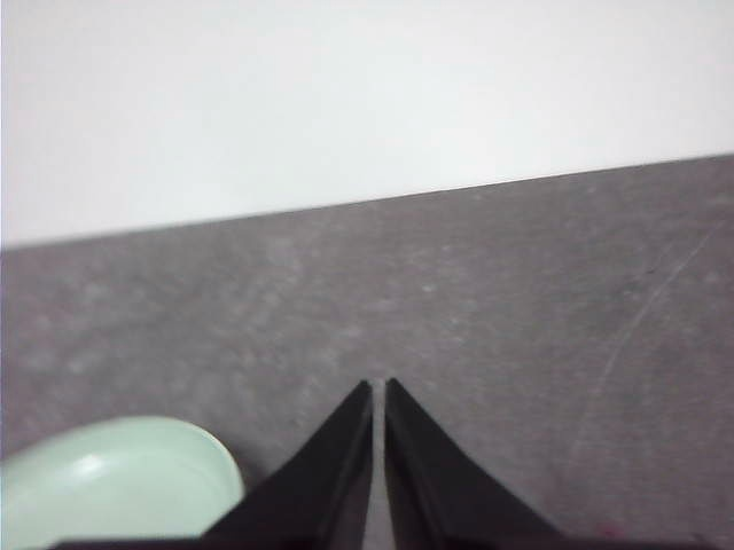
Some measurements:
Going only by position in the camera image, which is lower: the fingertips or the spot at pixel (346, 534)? The spot at pixel (346, 534) is lower in the camera image.
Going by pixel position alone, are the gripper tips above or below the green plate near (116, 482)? In the photo, the gripper tips are above the green plate near (116, 482).
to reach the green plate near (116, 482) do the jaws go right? no
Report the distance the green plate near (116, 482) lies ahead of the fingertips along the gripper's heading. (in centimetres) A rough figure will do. The green plate near (116, 482): 15 centimetres.
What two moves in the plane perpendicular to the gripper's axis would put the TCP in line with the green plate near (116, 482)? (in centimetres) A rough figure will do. You'd move 16 centimetres to the left and 17 centimetres down.
